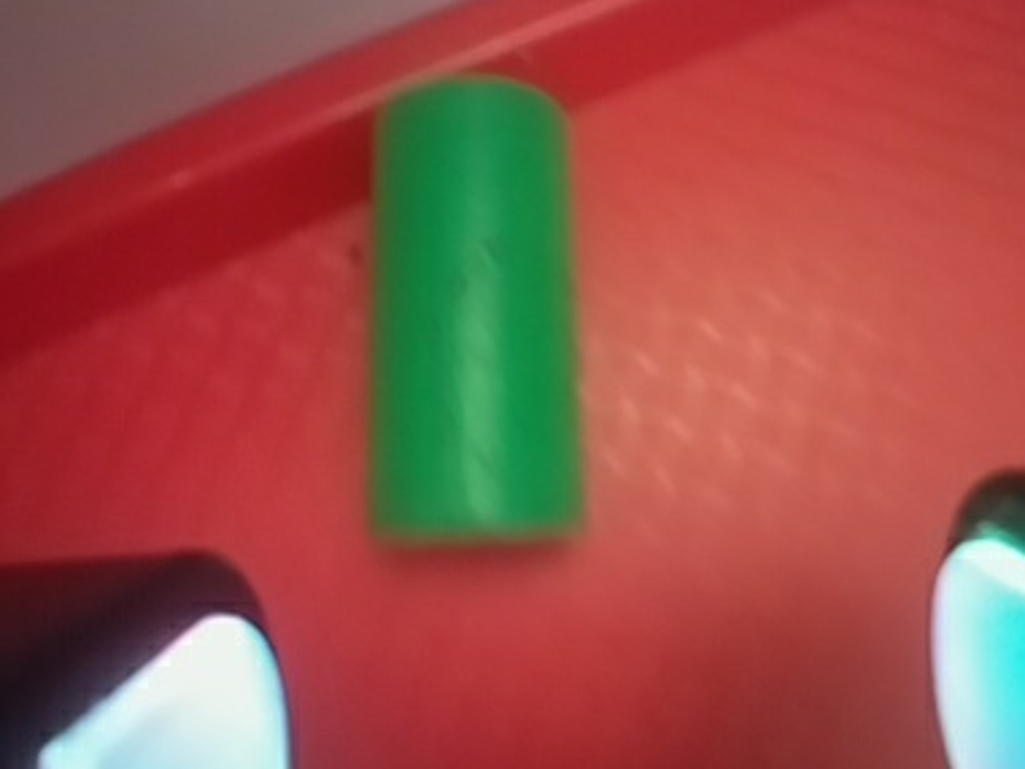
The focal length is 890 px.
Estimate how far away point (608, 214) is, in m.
0.16
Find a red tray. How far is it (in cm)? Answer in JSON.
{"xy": [931, 211], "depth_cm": 16.1}
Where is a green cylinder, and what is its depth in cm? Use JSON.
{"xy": [478, 427], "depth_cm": 13.0}
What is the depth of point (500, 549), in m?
0.14
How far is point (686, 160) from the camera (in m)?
0.16
